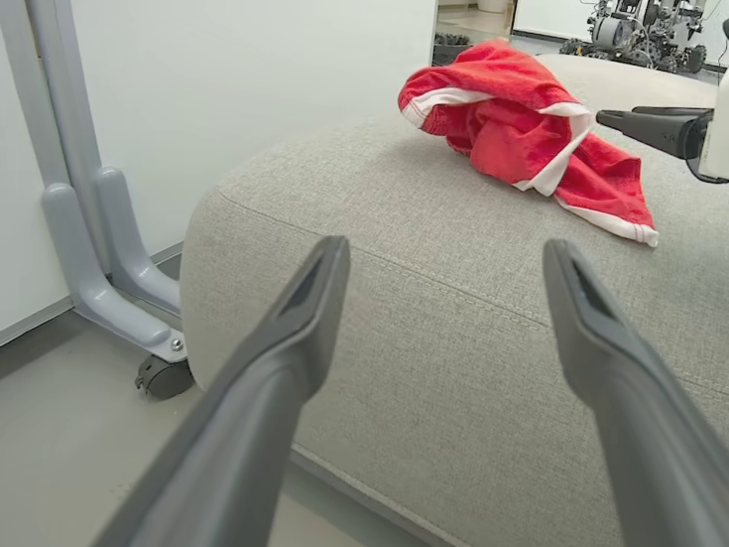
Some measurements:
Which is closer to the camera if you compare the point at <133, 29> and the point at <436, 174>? the point at <436, 174>
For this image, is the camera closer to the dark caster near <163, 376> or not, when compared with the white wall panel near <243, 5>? yes
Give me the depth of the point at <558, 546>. 332 millimetres
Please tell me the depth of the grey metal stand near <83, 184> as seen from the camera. 685 millimetres
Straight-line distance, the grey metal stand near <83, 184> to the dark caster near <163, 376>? 276 millimetres
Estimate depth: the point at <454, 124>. 407 millimetres
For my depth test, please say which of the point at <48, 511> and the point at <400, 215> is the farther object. the point at <48, 511>
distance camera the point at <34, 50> 590 millimetres
